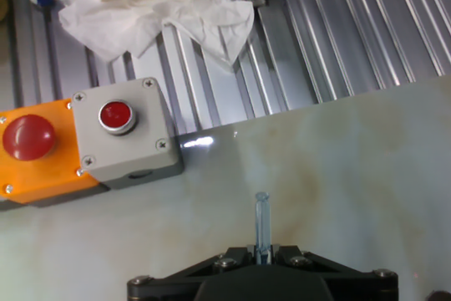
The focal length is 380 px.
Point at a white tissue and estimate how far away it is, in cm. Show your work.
Position in the image: (115, 26)
Edges: (68, 32), (249, 32)
Size in pixels = 249 - 68 = 181 px
Real size ≈ 20.7 cm
Depth = focal length · real size / size in pixels = 380 · 20.7 / 181 = 43.5 cm
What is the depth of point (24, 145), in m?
0.308
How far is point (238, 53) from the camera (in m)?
0.445
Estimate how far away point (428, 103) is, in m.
0.450
